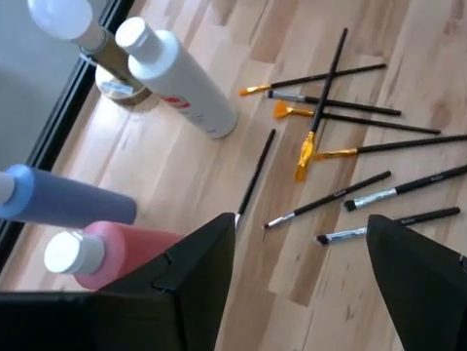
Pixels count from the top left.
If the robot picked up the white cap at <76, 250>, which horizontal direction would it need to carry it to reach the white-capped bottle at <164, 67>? right
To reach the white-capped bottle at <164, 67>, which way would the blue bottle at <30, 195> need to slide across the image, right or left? right
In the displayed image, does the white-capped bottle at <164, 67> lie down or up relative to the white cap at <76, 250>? up
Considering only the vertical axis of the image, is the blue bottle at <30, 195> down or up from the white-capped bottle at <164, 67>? down
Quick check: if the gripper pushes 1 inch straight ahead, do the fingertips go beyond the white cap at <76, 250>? no
